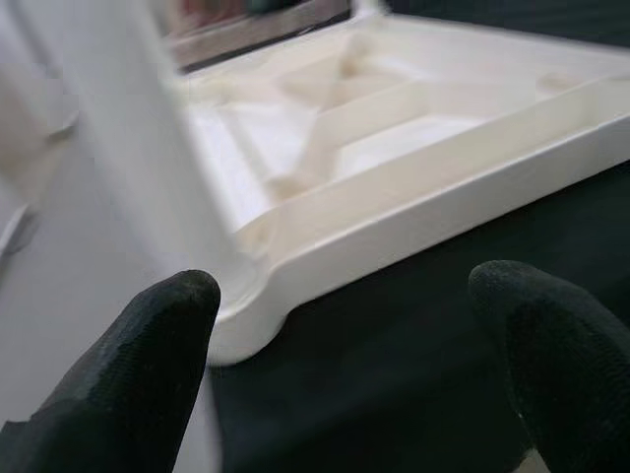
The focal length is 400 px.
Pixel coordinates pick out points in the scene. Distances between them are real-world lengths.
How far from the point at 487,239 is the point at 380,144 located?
135 millimetres

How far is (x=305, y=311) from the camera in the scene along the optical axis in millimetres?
223

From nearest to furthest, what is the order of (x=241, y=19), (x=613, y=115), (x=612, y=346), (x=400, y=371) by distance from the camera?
(x=612, y=346)
(x=400, y=371)
(x=613, y=115)
(x=241, y=19)

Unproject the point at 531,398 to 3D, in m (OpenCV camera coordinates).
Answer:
(0.041, 0.031, 0.077)

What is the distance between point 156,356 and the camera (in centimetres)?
7.0

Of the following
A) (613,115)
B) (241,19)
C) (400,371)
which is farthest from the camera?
(241,19)

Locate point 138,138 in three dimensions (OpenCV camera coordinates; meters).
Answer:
(-0.063, -0.034, 0.139)

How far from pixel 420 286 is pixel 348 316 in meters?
0.043

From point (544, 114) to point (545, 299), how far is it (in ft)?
0.729

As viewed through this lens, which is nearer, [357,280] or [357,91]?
[357,280]

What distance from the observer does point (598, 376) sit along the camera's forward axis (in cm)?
6.2

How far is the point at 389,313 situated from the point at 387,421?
0.053m

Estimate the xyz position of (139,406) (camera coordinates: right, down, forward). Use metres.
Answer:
(-0.029, 0.027, 0.063)

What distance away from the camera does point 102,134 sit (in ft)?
0.441

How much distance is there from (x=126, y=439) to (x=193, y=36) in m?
1.225

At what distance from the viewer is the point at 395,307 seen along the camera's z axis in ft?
0.691

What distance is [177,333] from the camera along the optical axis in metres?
0.078

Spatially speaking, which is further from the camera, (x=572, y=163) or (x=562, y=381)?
(x=572, y=163)

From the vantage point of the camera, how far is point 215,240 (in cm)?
17.1

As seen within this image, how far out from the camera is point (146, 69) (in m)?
0.130

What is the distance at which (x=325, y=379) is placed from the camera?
0.189m

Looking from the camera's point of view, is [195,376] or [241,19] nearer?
[195,376]

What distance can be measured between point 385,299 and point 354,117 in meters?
0.187
